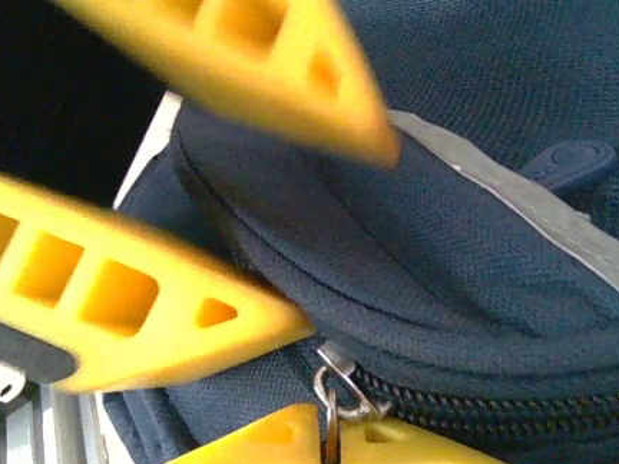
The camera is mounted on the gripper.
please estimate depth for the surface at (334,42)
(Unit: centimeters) 8.5cm.
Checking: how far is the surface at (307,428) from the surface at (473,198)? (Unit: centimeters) 5.3cm.
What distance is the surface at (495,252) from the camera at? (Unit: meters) 0.097m.
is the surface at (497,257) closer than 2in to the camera No.
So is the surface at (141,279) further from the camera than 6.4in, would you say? No.
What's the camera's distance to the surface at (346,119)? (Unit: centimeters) 8.6cm.
